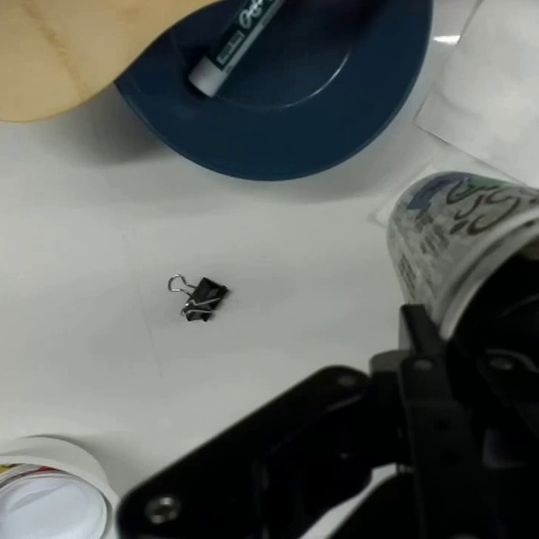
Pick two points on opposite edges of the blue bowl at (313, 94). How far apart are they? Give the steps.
True size: about 15.9 cm
Edges: (119, 90), (410, 90)
Size in the image = 410 - 119 = 291 px
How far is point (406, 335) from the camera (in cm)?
15.2
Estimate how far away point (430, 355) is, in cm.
13.1
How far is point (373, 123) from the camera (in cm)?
32.8
